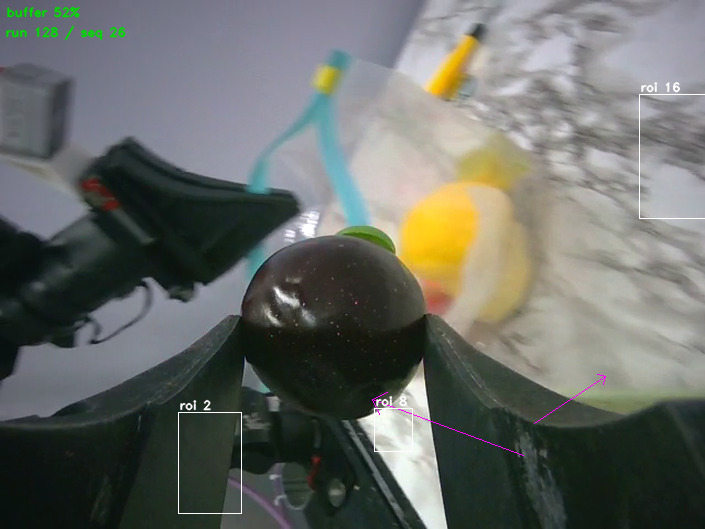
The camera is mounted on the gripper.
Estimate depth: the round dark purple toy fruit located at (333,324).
The depth is 12.6 cm.
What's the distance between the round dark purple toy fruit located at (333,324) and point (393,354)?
I get 2.1 cm.
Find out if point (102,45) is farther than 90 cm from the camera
No.
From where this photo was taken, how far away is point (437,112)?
Depth: 54.4 cm.
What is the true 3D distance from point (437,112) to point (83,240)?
~42.8 cm
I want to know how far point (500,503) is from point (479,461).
About 1.2 cm apart.
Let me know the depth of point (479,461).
I'd say 8.6 cm.
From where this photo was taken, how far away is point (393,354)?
It's about 13.1 cm away.
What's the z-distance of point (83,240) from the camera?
Around 26.9 cm.
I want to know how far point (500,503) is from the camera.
7.5 cm, roughly.
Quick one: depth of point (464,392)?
About 9.7 cm.
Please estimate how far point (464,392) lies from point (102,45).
My estimate is 62.6 cm.
